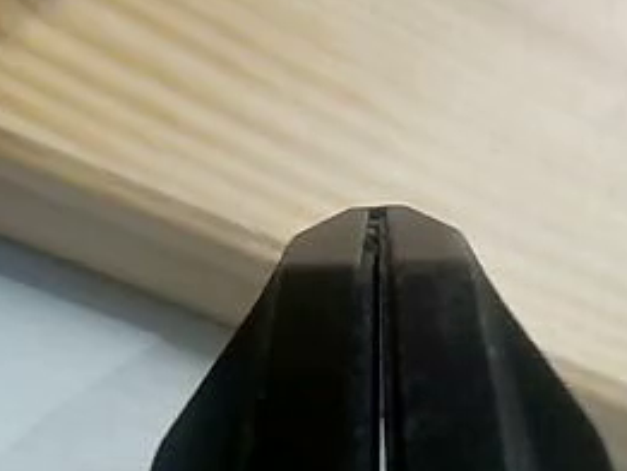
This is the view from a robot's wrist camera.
Checking: how far is pixel (x=25, y=152) from my camera right now (centimetres)? -> 9.8 cm or so.
How far are pixel (x=188, y=445) and pixel (x=356, y=222) from each other (centimetres)? -> About 3.7 cm.
Give the depth of pixel (x=356, y=222) relative to the camera. Use centimetres. -> The camera is 9.1 cm from pixel (x=356, y=222).
